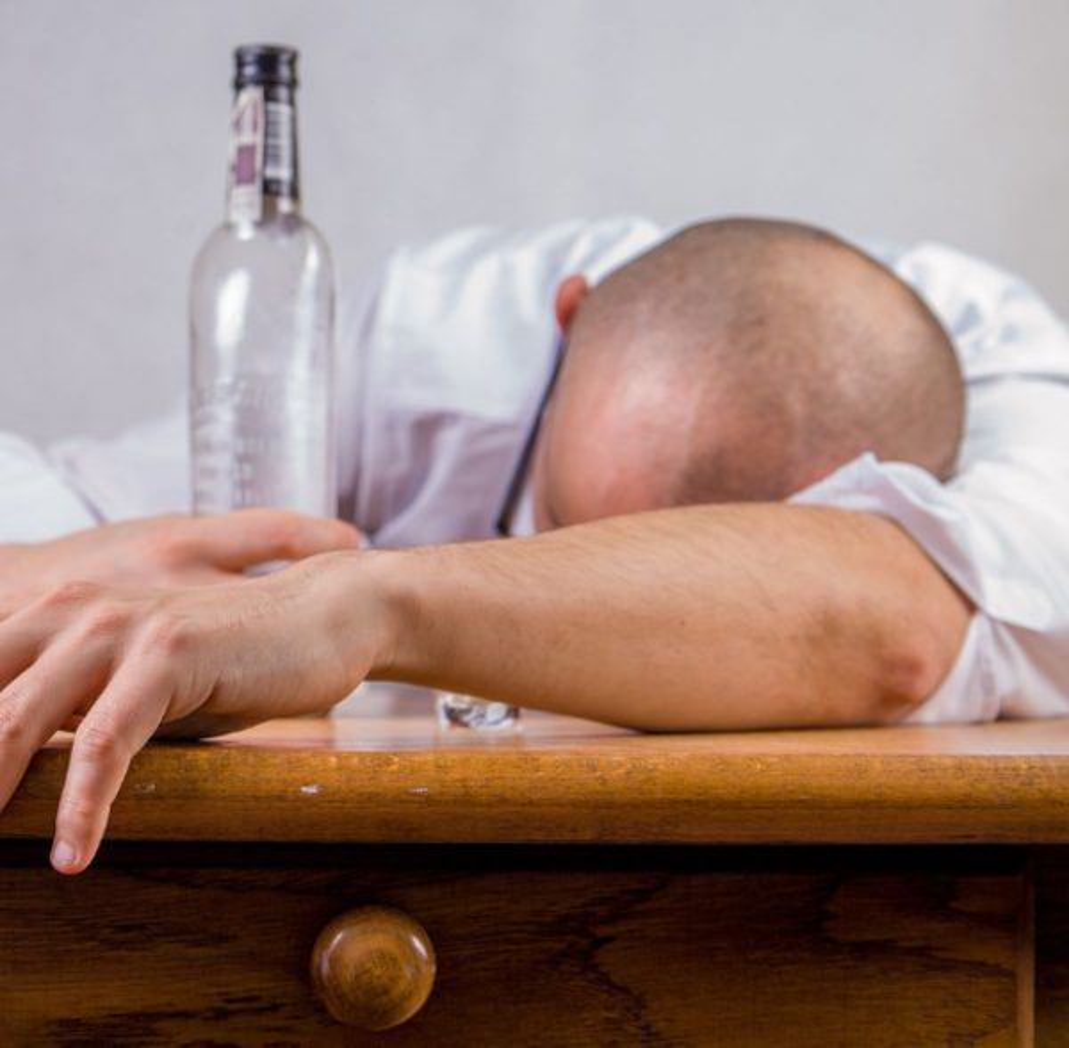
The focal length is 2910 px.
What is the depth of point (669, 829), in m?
1.053
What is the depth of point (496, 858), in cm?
108.5
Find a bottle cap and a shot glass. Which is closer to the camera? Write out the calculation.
Bottle cap: at (264, 66), depth ~ 141.5 cm
Shot glass: at (474, 713), depth ~ 127.5 cm
Comparison: 127.5 < 141.5
Closer: shot glass
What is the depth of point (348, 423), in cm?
199.1
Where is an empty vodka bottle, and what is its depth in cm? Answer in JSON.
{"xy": [262, 318], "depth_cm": 155.3}
